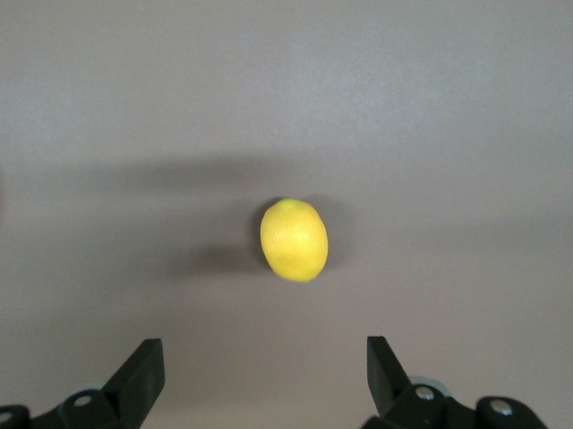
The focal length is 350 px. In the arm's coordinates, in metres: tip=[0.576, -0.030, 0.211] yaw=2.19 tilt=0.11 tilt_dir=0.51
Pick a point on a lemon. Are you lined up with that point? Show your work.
Lemon: at (293, 231)
Spot straight below the gripper: (276, 246)
Gap right in the image ≈ 0.015 m
Gap up in the image ≈ 0.013 m
Image right, in the arm's axes = (cos(yaw), sin(yaw)) = (cos(2.19), sin(2.19)) = (-0.580, 0.814)
Image up, in the arm's axes = (-sin(yaw), cos(yaw)) = (-0.814, -0.580)
Move = gap right × image right + gap up × image up = 0.015 × (-0.580, 0.814) + 0.013 × (-0.814, -0.580) = (-0.019, 0.005) m
New position = tip + move = (0.576, -0.030) + (-0.019, 0.005) = (0.557, -0.025) m
Length of the move = √((-0.019)² + 0.005²) = 0.01965 m
Lined up (within 0.02 m)? 0.01965 < 0.02, so yes
